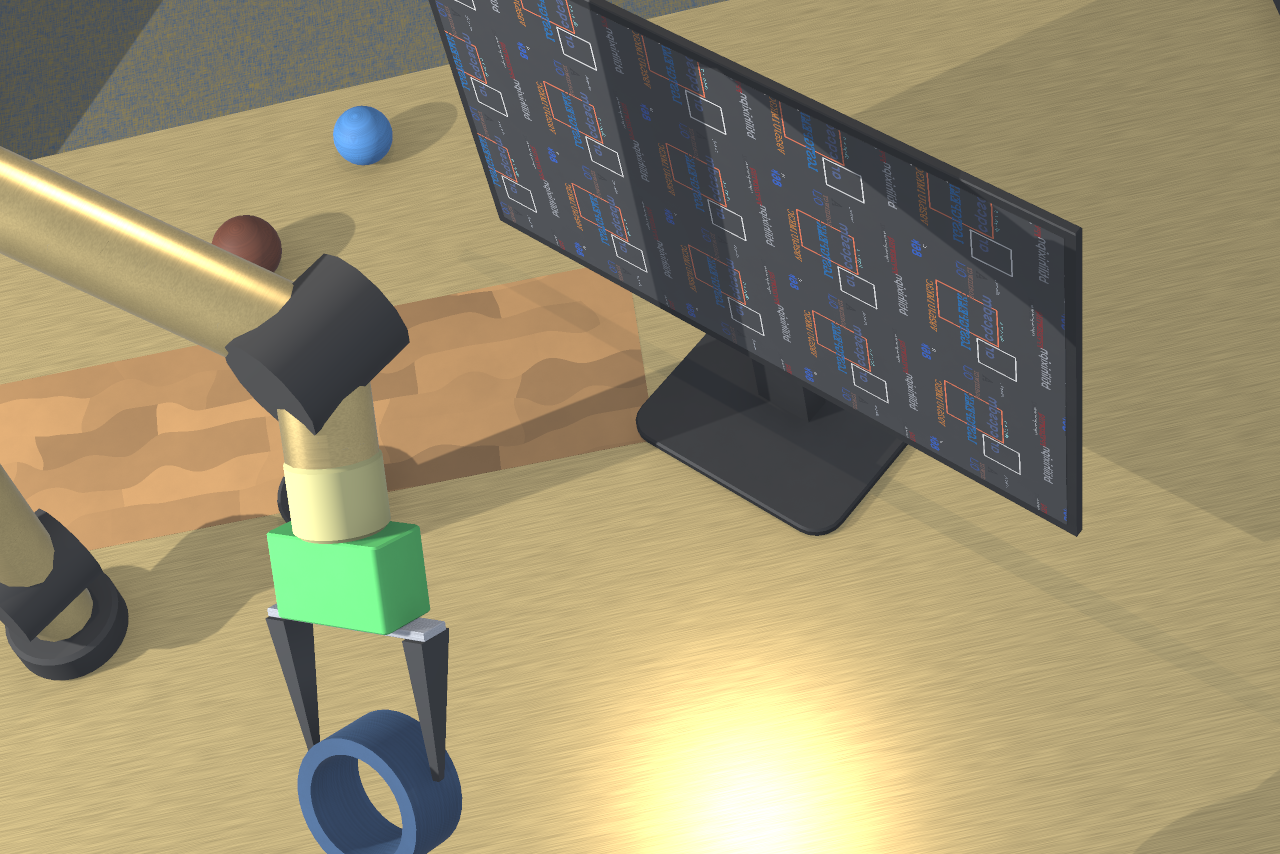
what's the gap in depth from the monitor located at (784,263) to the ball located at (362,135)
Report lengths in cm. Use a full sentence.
With the monitor located at (784,263) set to zero depth, the ball located at (362,135) sits at 43 cm.
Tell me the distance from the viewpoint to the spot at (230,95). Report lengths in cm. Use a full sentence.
The spot at (230,95) appears at a camera distance of 367 cm.
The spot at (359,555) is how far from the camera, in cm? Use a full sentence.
The camera sees the spot at (359,555) at a depth of 141 cm.
